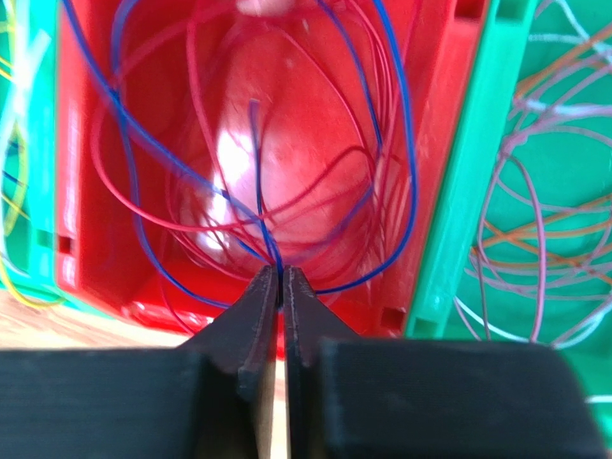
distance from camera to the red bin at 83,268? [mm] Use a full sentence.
Looking through the camera, the red bin at 83,268 is about 140 millimetres away.
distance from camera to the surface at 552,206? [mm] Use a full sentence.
Looking through the camera, the surface at 552,206 is about 183 millimetres away.
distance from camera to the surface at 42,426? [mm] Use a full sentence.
Looking through the camera, the surface at 42,426 is about 29 millimetres away.
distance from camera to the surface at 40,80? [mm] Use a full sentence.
Looking through the camera, the surface at 40,80 is about 122 millimetres away.
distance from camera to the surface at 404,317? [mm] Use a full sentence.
Looking through the camera, the surface at 404,317 is about 127 millimetres away.
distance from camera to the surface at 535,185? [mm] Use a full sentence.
Looking through the camera, the surface at 535,185 is about 184 millimetres away.
